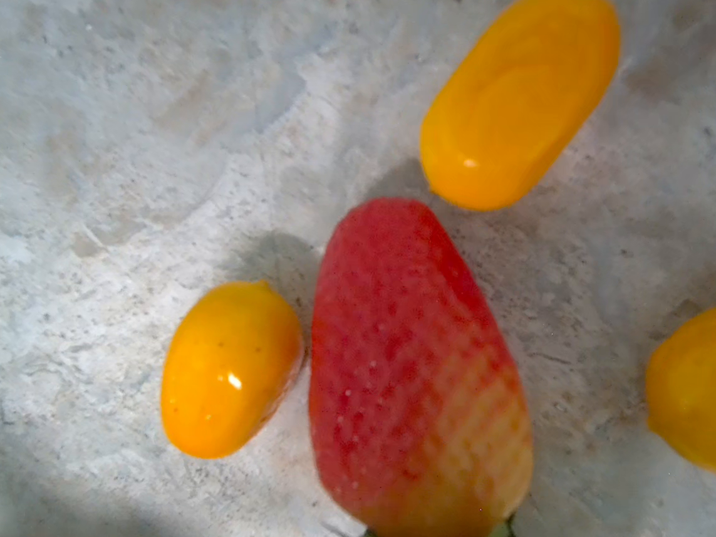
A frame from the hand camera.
Camera-to-spot at (520, 78) range? -> ~2.4 inches
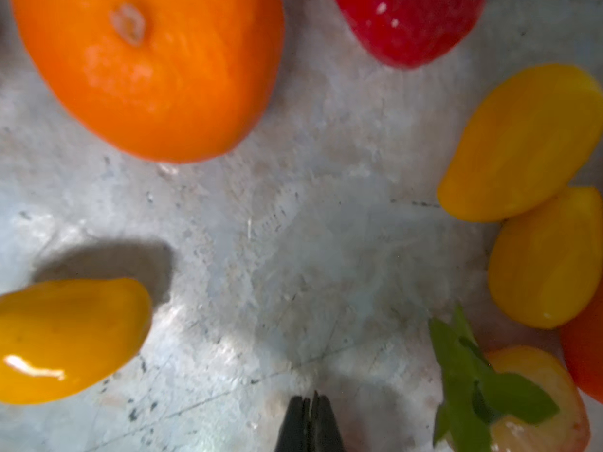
Camera-to-spot at (602, 62) range? -> ~3.5 inches
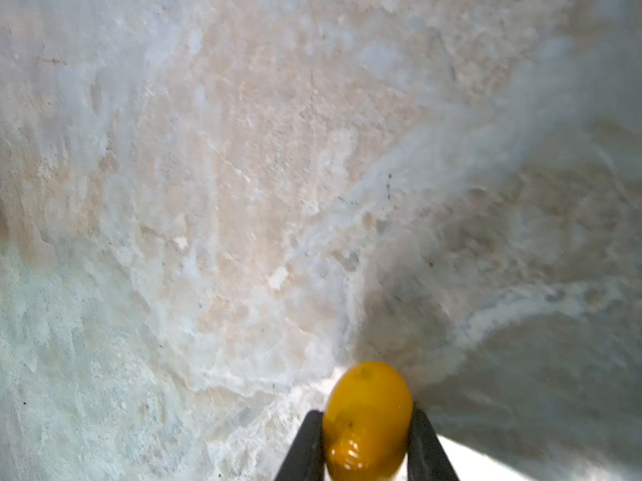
Camera-to-spot at (98, 403) range? -> ~9.0 inches
